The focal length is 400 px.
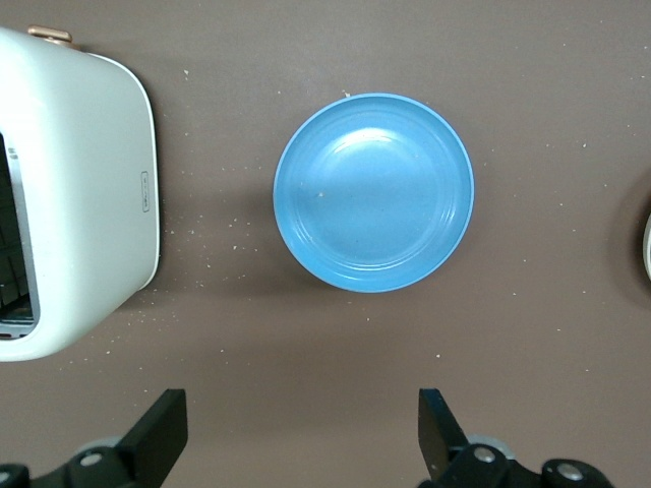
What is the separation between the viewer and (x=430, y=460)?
0.131 m

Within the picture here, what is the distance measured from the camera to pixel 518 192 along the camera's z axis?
0.420m

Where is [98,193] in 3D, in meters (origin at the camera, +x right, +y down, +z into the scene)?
(-0.168, -0.040, 0.284)

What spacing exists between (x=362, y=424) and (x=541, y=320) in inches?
9.95

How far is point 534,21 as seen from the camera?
373mm

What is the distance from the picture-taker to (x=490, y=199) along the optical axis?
1.380 feet

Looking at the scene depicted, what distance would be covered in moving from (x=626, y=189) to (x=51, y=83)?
1.729 ft

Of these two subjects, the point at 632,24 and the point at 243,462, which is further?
the point at 243,462

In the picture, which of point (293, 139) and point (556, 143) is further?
point (556, 143)

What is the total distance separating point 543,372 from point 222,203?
0.434 metres

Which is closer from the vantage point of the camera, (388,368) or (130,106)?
(130,106)

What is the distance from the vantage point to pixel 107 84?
0.303 metres

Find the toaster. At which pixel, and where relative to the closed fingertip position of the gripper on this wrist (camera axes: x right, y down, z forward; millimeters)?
(76, 194), offset (-158, -98, 96)

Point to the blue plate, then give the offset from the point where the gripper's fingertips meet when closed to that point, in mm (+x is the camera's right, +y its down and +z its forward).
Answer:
(373, 194), offset (56, -118, 242)

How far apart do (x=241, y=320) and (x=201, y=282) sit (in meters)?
0.063

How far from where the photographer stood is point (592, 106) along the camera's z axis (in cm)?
39.7

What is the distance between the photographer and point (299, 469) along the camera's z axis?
1.681ft

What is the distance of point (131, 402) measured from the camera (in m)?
0.474

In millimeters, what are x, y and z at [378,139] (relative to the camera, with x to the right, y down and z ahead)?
(49, -107, 388)
